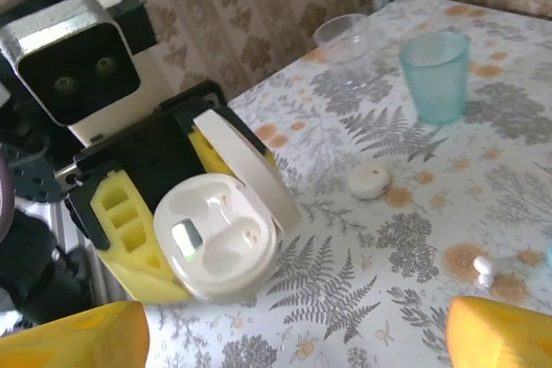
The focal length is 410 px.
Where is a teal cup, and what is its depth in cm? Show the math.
Location: (434, 53)
Edge pixels: (434, 32), (434, 123)
Size in the image = 123 − 32 = 91 px
Real size ≈ 11.1 cm
Depth = focal length × real size ÷ size in the image = 410 × 11.1 ÷ 91 = 50.0 cm
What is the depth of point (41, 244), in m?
0.436
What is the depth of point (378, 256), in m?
0.414
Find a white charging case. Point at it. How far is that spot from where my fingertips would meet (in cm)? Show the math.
Where the fingertips would meet: pixel (297, 319), depth ≈ 9.3 cm
White charging case: pixel (221, 224), depth ≈ 15.6 cm
Forward = object depth − fingertip depth = 15.6 − 9.3 = 6.3 cm
Right of the fingertips ≈ -2.8 cm
Down from the fingertips ≈ -1.3 cm
Distance = √(forward² + right² + down²) = √(6.3² + (-2.8)² + (-1.3)²) = 7.0 cm
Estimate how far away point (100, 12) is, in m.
0.162
